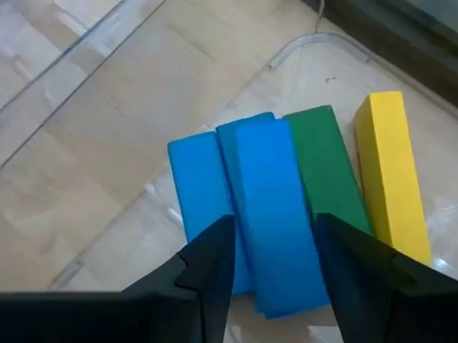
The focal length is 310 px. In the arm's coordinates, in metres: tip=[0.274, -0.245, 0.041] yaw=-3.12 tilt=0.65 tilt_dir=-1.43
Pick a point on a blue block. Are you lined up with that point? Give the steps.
Blue block: at (271, 214)
Where the gripper would land, going straight down: (276, 230)
Error right in the image ≈ -0.002 m
Error up in the image ≈ 0.006 m
Image right, in the arm's axes = (cos(yaw), sin(yaw)) = (cos(-3.12), sin(-3.12)) = (-1.000, -0.022)
Image up, in the arm's axes = (-sin(yaw), cos(yaw)) = (0.022, -1.000)
Move = error right × image right + error up × image up = -0.002 × (-1.000, -0.022) + 0.006 × (0.022, -1.000) = (0.002, -0.006) m
New position = tip + move = (0.274, -0.245) + (0.002, -0.006) = (0.276, -0.251) m
Length of the move = √(0.002² + (-0.006)²) = 0.006 m
Lined up (within 0.02 m)? 0.006 < 0.02, so yes
